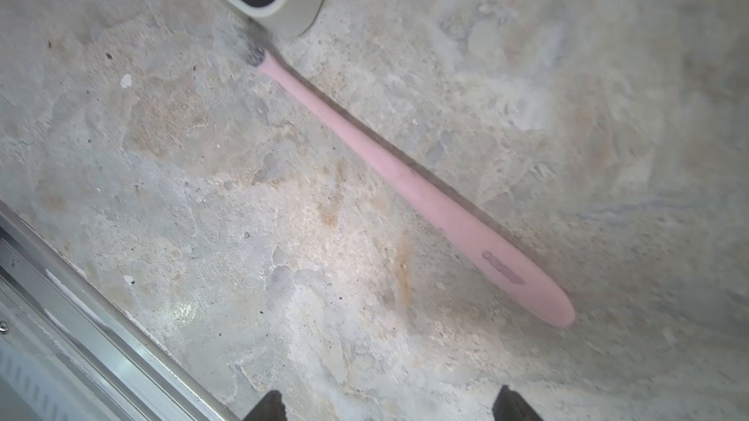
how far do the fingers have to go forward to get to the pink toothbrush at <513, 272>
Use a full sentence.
Along the gripper's pointing direction, the pink toothbrush at <513, 272> lies ahead of the fingertips by 44 millimetres.
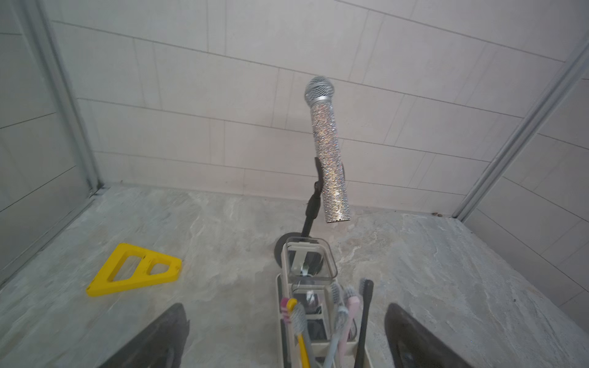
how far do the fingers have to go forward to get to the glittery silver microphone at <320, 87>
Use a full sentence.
Along the gripper's pointing direction, the glittery silver microphone at <320, 87> lies ahead of the fingertips by 296 millimetres.
